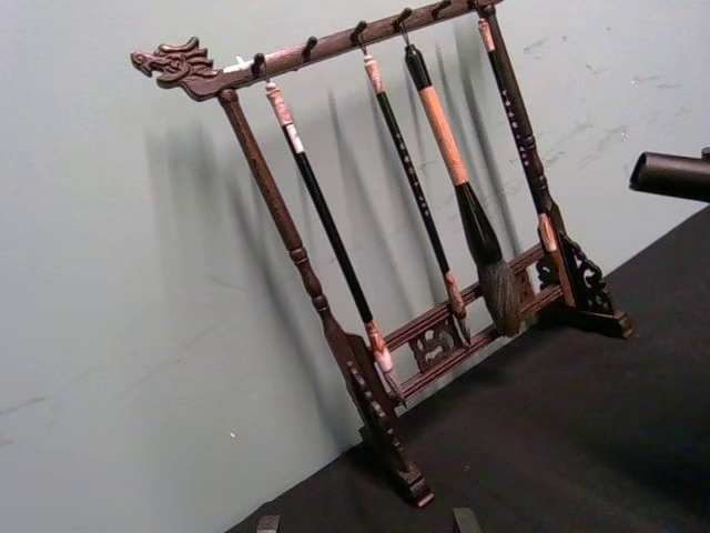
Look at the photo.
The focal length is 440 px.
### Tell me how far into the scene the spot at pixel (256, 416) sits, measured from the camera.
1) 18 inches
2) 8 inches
1

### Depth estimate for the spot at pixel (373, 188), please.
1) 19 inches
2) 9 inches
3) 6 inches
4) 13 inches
1

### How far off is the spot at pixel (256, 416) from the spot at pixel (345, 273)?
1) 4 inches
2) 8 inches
2

